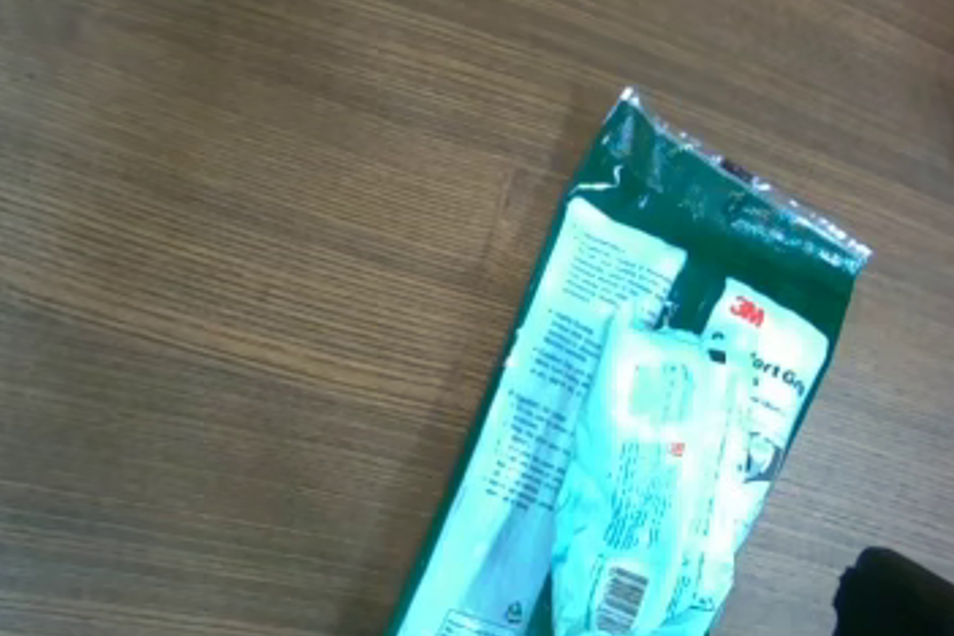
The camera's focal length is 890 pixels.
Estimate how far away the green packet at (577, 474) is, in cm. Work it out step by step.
Actual size: about 10.7 cm
Endpoints: (474, 431), (737, 542)
Apparent size = sqrt((737 - 474)^2 + (542 - 431)^2) = 285 px
Distance from the camera = focal length * actual size / apparent size = 890 * 10.7 / 285 = 33.4 cm
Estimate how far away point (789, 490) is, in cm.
36.6
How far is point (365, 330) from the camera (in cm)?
31.8
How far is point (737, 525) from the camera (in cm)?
32.8
